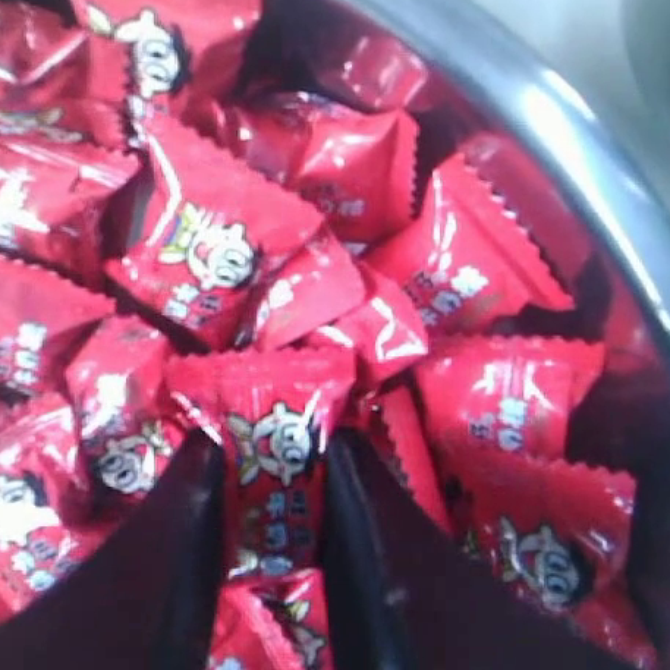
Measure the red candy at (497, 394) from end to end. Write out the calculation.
Real size: about 2.5 cm
Opposite edges: (420, 389), (579, 400)
Size in pixels = sqrt((579 - 420)^2 + (400 - 389)^2) = 159 px
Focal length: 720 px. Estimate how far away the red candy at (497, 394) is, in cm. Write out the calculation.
Distance = focal length * real size / size in pixels = 720 * 2.5 / 159 = 11.3 cm
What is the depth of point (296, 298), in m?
0.12
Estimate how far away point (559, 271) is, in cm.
10.9
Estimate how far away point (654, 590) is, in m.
0.12
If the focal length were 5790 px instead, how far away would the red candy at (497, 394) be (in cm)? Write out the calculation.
Distance = focal length * real size / size in pixels = 5790 * 2.5 / 159 = 91.0 cm
